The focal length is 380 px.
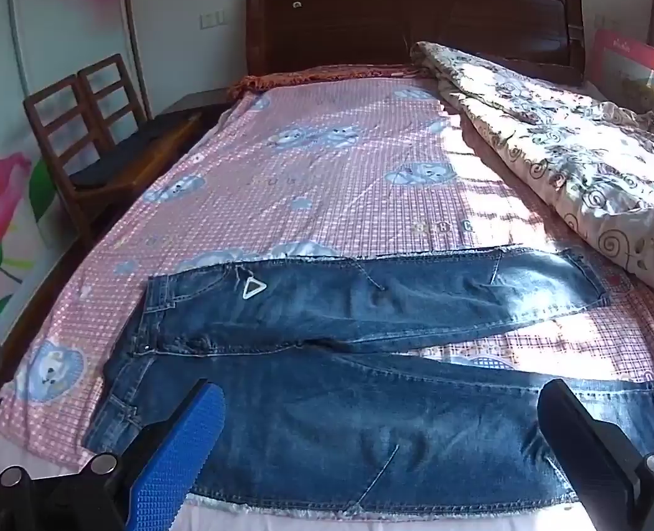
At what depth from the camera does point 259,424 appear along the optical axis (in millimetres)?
424

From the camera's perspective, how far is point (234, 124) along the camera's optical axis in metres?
1.303

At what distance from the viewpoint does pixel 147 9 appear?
1.737 m

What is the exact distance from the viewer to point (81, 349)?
551 millimetres

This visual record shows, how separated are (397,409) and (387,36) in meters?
1.845

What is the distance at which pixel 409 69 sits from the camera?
56.68 inches

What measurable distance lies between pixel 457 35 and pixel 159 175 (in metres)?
1.550

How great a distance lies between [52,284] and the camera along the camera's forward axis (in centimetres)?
140.4

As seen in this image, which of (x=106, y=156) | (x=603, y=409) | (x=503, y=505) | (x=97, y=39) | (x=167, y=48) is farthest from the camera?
(x=167, y=48)

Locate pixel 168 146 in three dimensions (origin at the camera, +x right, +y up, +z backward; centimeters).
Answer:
(-64.9, 47.6, -140.7)

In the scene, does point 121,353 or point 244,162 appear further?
point 244,162

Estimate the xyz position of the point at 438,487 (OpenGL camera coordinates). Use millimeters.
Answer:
(110, -232, -340)

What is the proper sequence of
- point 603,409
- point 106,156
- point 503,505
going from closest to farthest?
point 503,505
point 603,409
point 106,156

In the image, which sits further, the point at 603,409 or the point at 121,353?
the point at 121,353

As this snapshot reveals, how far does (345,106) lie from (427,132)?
1.174 feet

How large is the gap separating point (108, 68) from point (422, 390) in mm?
2023

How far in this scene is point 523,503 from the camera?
11.98 inches

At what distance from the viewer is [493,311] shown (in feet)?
1.692

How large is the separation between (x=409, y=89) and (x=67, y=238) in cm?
166.9

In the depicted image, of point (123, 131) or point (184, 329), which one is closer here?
point (184, 329)

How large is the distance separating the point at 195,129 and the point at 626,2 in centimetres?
246.9

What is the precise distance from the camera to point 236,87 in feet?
4.937

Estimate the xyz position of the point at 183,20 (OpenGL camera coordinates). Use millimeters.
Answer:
(-885, 1409, -1793)
